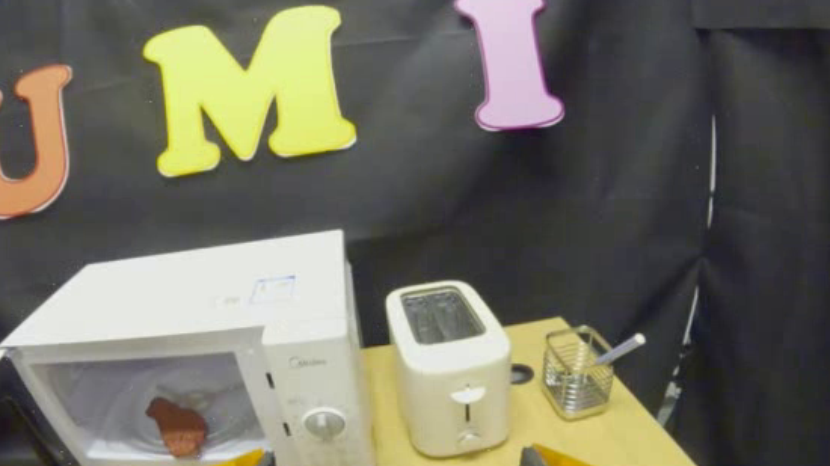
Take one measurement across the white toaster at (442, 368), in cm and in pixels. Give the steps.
Real size ≈ 12.5 cm
Edges: (399, 376), (509, 357)
Size in the image = sqrt((509 - 399)^2 + (376 - 357)^2) = 112 px
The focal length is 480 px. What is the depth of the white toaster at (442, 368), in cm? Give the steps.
Depth = focal length * real size / size in the image = 480 * 12.5 / 112 = 53.6 cm
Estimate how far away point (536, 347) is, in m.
0.779
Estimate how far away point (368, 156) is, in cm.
82.6
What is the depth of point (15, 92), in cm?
64.0
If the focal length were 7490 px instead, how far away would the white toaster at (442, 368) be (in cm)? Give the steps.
Depth = focal length * real size / size in the image = 7490 * 12.5 / 112 = 835.9 cm
